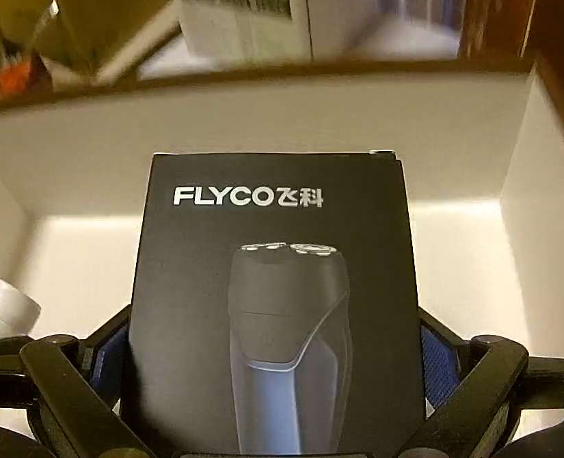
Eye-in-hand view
What is the distance between the spot at pixel [200, 366] and the spot at pixel [52, 263], measured point to point (centimetres)? Answer: around 25.8 cm
Please report the distance between the lens and the spot at pixel [473, 83]. Give it in centimetres. Answer: around 24.1 cm
whats closer to the camera the spot at pixel [200, 366] or the spot at pixel [52, 263] Answer: the spot at pixel [200, 366]
Guess how far the spot at pixel [203, 262] is from the lens. Give it in centimetres. Answer: around 12.6 cm
camera to the spot at pixel [441, 426] distance pls
Give it in centimetres. Answer: around 6.8 cm
Work out how far the spot at pixel [85, 296] is from the camera's viewpoint. Give it in centimetres. Answer: around 31.4 cm
